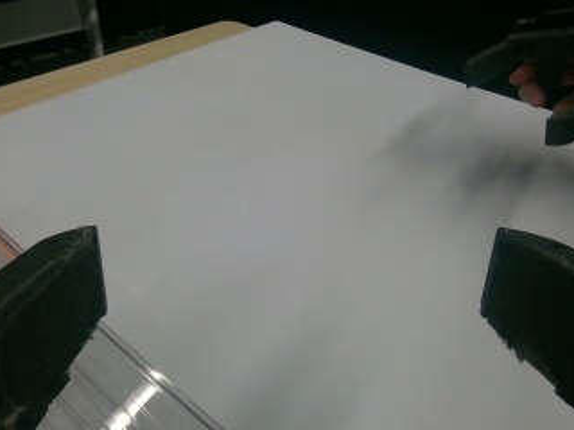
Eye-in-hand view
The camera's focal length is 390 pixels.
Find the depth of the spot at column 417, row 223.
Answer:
31.7 cm
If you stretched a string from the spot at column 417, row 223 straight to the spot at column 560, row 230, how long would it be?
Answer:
12.5 cm
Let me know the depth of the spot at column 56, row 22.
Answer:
148.5 cm
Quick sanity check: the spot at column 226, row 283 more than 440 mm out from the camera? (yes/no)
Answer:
no
